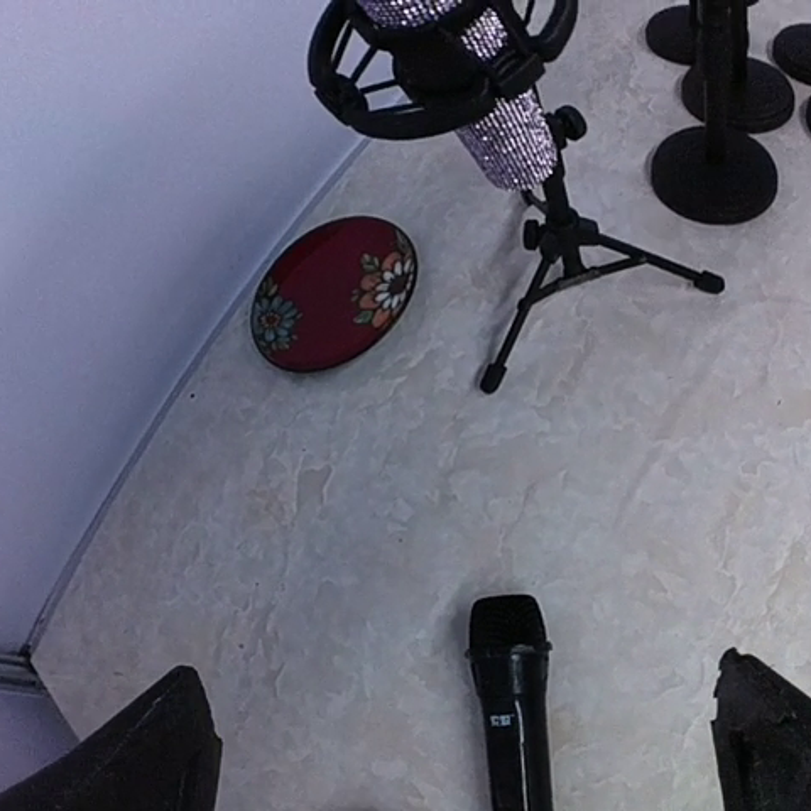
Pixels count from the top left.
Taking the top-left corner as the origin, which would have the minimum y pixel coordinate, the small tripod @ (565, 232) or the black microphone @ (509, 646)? The small tripod.
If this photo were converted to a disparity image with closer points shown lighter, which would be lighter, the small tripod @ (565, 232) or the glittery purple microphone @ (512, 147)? The glittery purple microphone.
